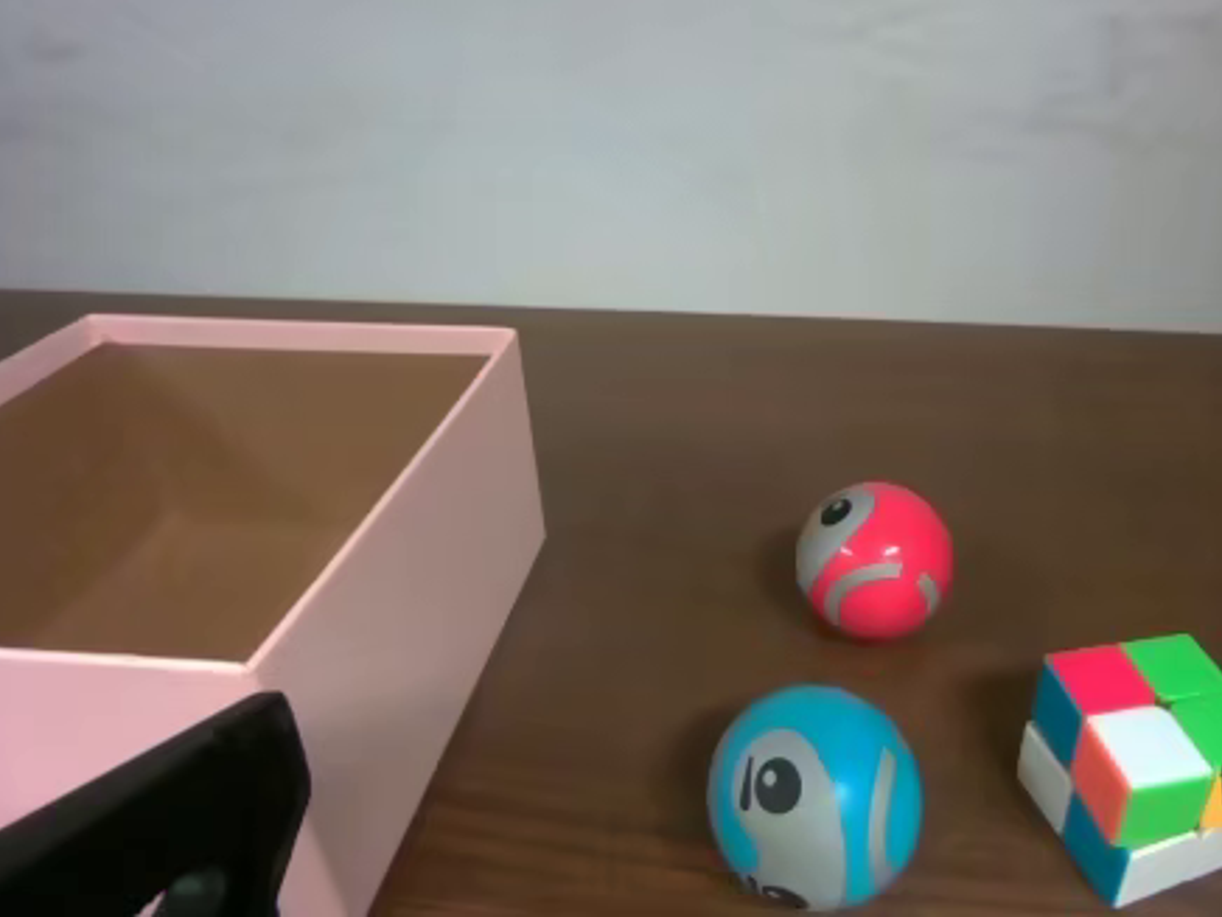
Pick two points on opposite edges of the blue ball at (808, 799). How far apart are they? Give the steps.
True size ~ 5.6 cm
Endpoints: (710, 799), (920, 799)
Size in the image = 920 - 710 = 210 px
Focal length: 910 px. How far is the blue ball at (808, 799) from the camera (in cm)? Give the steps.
Depth = focal length * true size / size in the image = 910 * 5.6 / 210 = 24.3 cm
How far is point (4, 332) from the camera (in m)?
0.618
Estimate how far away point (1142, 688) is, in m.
0.266
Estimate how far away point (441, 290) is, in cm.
66.3
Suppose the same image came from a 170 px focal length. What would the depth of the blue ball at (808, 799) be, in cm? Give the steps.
Depth = focal length * true size / size in the image = 170 * 5.6 / 210 = 4.5 cm
